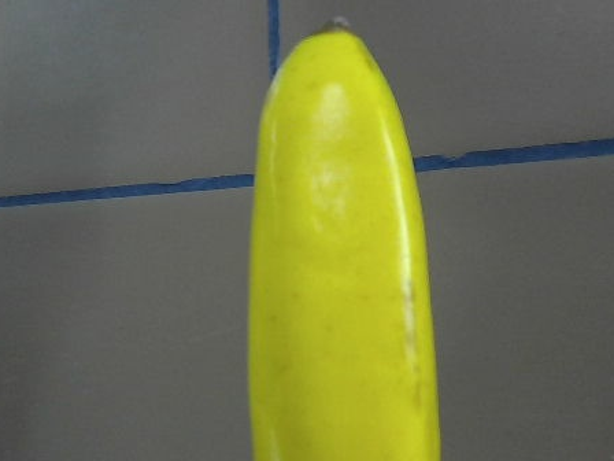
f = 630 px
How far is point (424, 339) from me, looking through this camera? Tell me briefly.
Depth: 0.124 metres.
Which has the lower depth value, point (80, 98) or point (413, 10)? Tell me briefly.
Going with point (413, 10).
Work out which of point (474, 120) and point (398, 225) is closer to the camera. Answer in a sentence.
Point (398, 225) is closer.
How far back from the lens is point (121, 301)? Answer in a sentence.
That's 0.529 metres.
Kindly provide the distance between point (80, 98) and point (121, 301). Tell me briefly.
~0.190 metres
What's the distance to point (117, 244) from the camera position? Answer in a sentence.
That's 0.536 metres.
